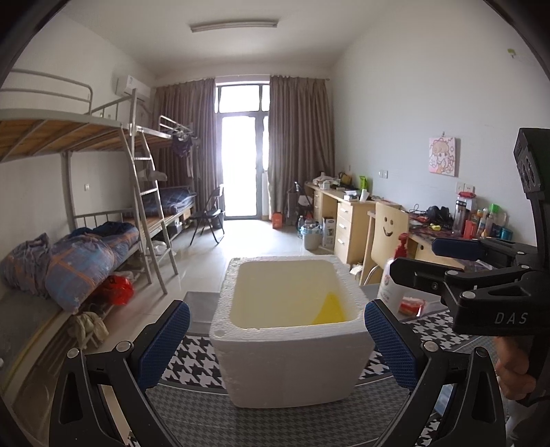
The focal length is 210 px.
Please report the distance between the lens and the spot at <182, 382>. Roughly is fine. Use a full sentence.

The spot at <182, 382> has a depth from the camera of 0.25 m.

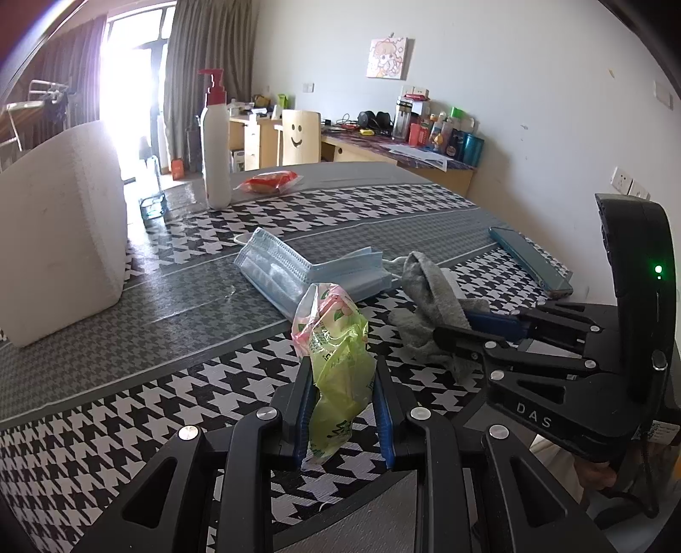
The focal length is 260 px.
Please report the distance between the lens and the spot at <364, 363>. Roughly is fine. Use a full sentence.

The spot at <364, 363> has a depth from the camera of 0.11 m.

